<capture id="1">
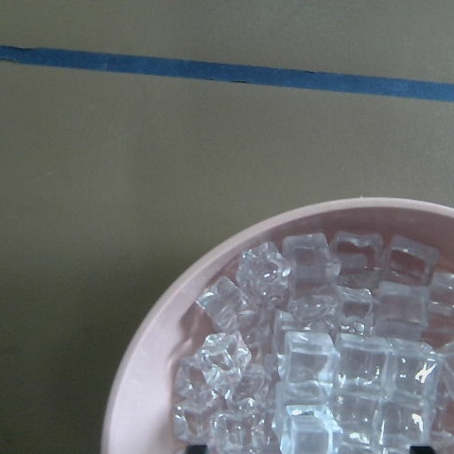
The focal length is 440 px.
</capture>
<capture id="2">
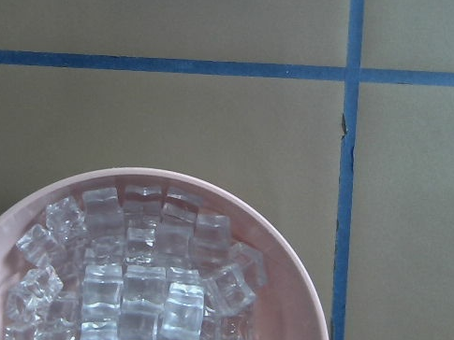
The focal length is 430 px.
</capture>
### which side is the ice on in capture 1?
right

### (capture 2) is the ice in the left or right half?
left

